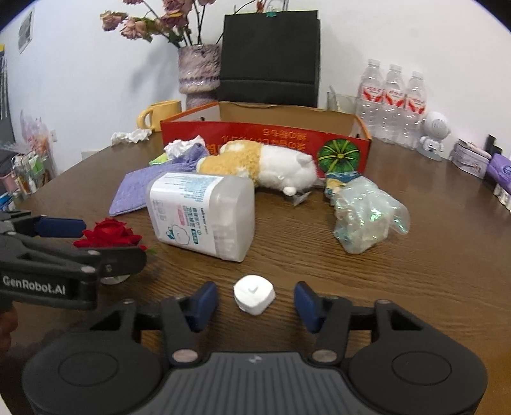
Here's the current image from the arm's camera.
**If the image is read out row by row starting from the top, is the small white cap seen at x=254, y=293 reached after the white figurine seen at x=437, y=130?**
yes

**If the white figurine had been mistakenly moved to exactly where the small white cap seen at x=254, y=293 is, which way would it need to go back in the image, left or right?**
right

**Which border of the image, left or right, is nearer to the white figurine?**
right

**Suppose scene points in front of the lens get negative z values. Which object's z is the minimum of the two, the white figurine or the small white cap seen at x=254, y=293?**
the white figurine

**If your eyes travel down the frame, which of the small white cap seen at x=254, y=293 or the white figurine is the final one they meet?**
the small white cap

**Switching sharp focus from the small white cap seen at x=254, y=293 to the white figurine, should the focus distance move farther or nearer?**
farther

